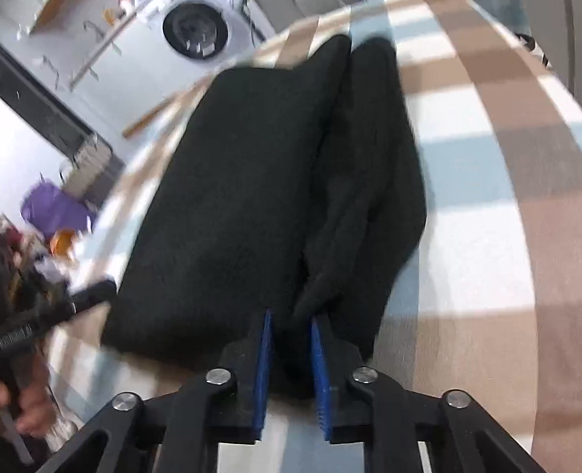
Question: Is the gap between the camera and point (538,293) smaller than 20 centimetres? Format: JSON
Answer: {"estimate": true}

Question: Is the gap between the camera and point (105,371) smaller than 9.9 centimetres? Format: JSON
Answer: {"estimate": false}

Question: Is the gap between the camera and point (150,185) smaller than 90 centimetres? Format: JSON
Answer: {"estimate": true}

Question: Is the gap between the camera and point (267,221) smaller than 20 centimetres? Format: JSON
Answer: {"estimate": true}

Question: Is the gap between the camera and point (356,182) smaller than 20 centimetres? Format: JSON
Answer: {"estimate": true}

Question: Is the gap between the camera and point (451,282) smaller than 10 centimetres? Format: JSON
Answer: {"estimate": false}

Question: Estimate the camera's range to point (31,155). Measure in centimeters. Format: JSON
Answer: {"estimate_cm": 145.8}

